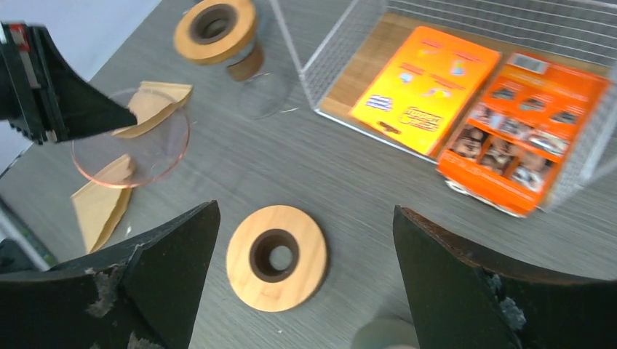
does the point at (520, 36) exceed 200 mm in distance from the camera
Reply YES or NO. YES
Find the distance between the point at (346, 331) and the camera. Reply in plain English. The point at (346, 331) is at a depth of 33.4 cm.
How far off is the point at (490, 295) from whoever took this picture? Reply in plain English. From where the picture was taken, the point at (490, 295) is about 6.9 cm away.
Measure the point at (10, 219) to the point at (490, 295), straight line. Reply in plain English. The Euclidean distance from the point at (10, 219) to the point at (490, 295) measures 70.5 cm.
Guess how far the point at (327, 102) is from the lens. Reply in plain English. The point at (327, 102) appears at a camera distance of 43.6 cm.
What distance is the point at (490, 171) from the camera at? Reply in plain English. From the lens, the point at (490, 171) is about 32.2 cm away.
